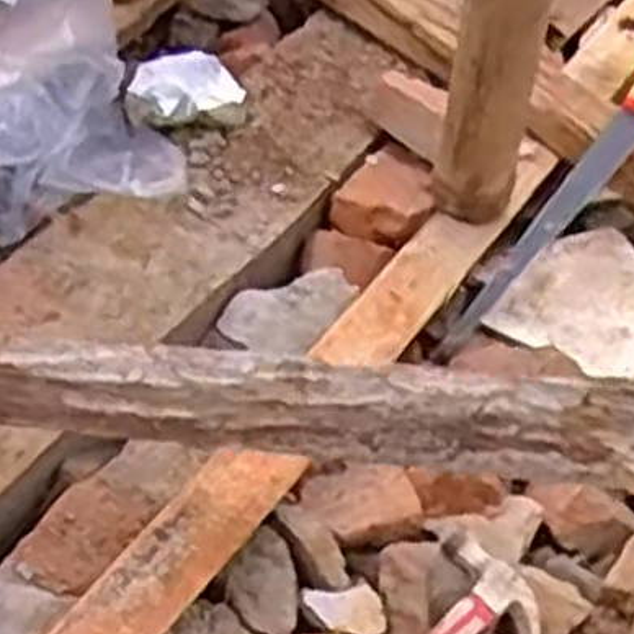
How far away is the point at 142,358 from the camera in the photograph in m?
0.786

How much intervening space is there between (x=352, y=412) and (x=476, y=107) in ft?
1.174

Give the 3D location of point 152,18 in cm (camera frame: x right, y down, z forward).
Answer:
(-16.3, -29.3, 125.1)

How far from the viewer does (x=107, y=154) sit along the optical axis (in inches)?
44.72

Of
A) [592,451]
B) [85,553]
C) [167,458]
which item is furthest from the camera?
[167,458]

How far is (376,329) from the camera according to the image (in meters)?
1.001

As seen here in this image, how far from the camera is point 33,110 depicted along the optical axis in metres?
1.027

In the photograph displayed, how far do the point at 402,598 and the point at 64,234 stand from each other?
1.393ft

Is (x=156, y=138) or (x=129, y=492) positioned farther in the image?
(x=156, y=138)

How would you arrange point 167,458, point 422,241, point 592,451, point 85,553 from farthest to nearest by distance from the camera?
1. point 422,241
2. point 167,458
3. point 85,553
4. point 592,451

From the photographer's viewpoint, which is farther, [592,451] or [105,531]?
[105,531]

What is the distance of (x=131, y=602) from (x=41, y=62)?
0.477 m

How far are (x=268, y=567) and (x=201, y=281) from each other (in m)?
0.265

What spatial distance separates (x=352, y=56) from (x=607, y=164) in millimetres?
301

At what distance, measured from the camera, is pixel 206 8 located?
1.387 meters

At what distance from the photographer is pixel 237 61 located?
1289mm

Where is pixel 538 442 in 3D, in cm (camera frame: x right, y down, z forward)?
(13.0, 7.4, 75.5)

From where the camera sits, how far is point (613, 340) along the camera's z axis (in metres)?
1.074

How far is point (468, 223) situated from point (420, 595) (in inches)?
14.27

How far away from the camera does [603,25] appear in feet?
4.658

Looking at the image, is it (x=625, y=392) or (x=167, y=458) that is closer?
(x=625, y=392)

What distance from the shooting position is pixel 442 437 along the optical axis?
29.91 inches

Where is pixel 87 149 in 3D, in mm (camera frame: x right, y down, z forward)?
(-208, -152, 1133)
